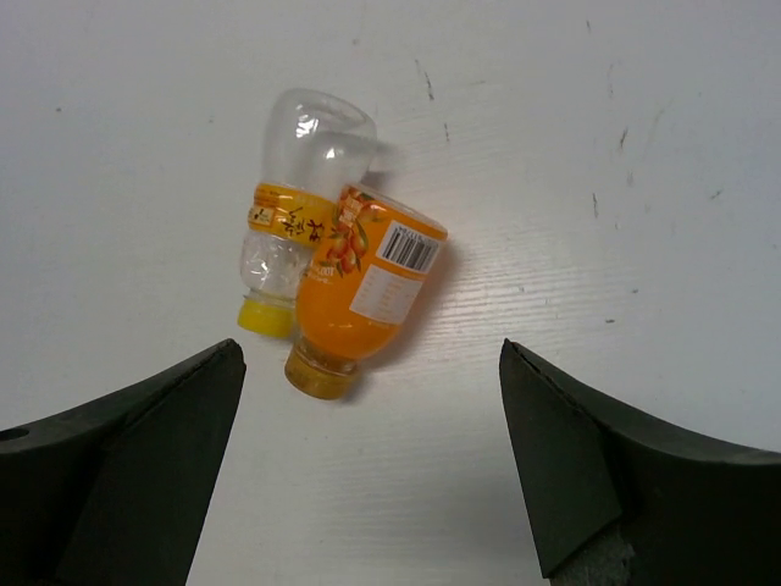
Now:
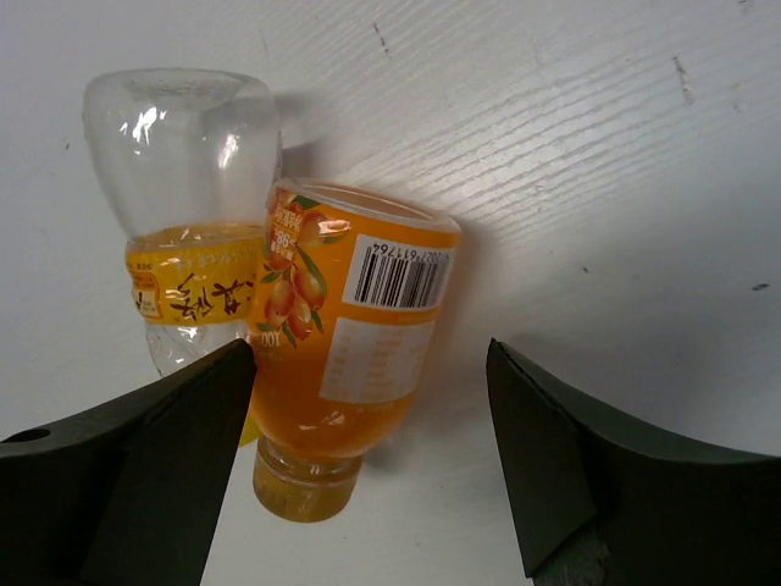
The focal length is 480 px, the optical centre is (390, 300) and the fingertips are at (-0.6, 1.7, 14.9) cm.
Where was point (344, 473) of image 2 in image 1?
[346, 370]
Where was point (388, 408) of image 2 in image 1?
[385, 328]
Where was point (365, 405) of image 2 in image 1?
[373, 321]
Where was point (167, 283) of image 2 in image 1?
[285, 207]
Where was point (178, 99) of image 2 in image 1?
[330, 116]
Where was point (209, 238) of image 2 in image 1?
[311, 195]
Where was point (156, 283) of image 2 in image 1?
[277, 206]
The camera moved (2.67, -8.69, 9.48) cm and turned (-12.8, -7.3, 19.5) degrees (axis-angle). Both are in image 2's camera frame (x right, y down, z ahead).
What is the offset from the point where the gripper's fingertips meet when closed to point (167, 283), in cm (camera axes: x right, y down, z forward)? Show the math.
Same point in image 1: (285, 207)
Lens distortion: small
Without the rotation = (285, 207) rotated by (12.8, 7.3, -19.5) degrees = (298, 127)
Disparity in y = 127 − 283 = -156 px
Pixels from centre = 127 − 300 = -173 px
Depth = (focal length × move down − pixels from centre × move ahead) / disparity = (480 × (-8.69) − (-173) × 9.48) / (-156) = (-4171.2 − (-1640.04)) / (-156) = -2531.16 / (-156) = 16.2 cm
Right of the camera = (x − centre x) × depth / focal length = (167 − 390) × 16.2 / 480 = -7.5 cm
Down from the camera = (y − centre y) × depth / focal length = (283 − 300) × 16.2 / 480 = -0.6 cm
From the fingertips = (right, down, depth) − fingertips = (-7.5, -0.6, 16.2) − (-0.6, 1.7, 14.9) = (-6.9, -2.3, 1.3) cm
If I closed now, would that point be between the fingertips? no
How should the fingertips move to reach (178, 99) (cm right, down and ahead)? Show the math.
Same point in image 1: (330, 116)
Lens distortion: small
Without the rotation = (330, 116) rotated by (12.8, 7.3, -19.5) degrees = (304, 10)
Disparity in x = 304 − 178 = 126 px
Pixels from centre = 304 − 390 = -86 px
Depth = (focal length × move right − pixels from centre × move ahead) / disparity = (480 × 2.67 − (-86) × 9.48) / 126 = (1281.6 − (-815.28)) / 126 = 2096.88 / 126 = 16.6 cm
Right of the camera ≈ -7.5 cm
Down from the camera ≈ -7.1 cm
From the fingertips = (right, down, depth) − fingertips = (-7.5, -7.1, 16.6) − (-0.6, 1.7, 14.9) = (-6.9, -8.8, 1.7) cm
If I closed now, would that point be between the fingertips? no
